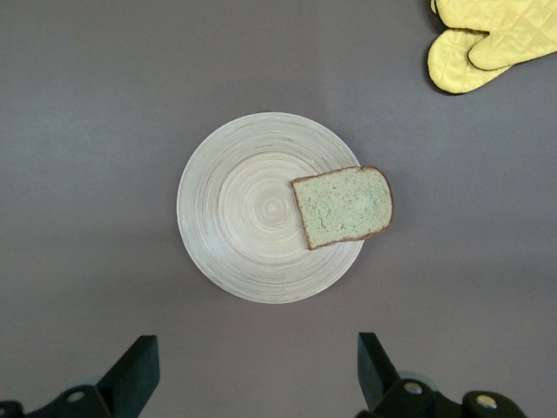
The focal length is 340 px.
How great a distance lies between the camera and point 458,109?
21.04 inches

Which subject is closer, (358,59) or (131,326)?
(358,59)

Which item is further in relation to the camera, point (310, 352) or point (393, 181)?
point (310, 352)

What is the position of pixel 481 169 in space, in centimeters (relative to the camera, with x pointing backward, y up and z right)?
(-54.5, 7.1, 32.6)

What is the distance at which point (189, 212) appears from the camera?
21.21 inches

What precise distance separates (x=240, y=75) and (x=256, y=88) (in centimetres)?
3.2

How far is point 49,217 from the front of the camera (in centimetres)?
57.0

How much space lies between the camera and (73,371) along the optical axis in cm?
60.5

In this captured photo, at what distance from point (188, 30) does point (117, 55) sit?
0.122m

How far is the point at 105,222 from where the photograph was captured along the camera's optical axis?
1.873 ft

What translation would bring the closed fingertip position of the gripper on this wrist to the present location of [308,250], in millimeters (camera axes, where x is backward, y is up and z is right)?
(-389, 1, 55)

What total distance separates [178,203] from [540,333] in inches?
25.53

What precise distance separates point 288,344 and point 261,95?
16.78 inches

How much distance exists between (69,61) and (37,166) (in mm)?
181

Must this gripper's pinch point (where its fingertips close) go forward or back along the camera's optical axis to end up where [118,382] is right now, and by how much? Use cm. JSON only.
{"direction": "back", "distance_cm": 5.0}

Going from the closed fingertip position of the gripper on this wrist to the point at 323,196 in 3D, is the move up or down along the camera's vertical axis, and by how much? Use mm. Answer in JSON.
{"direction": "up", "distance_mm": 87}

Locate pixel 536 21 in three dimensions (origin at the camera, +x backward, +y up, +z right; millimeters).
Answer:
(-496, 283, 377)

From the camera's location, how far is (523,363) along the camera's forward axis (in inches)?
22.98

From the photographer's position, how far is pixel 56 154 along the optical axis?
1.828ft

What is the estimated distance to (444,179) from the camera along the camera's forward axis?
0.549m

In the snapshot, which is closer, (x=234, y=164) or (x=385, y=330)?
(x=234, y=164)

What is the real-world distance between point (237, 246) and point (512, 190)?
0.461 metres

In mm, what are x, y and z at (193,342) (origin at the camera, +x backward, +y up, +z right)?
(-595, -230, -155)

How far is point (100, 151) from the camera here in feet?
1.824

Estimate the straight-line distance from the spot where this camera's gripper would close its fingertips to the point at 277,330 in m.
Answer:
0.450
